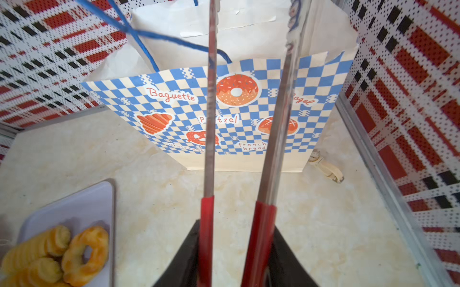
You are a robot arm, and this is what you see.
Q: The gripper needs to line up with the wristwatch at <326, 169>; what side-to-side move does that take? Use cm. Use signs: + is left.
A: -20.0
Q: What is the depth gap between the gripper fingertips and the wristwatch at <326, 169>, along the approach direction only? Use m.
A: 0.216
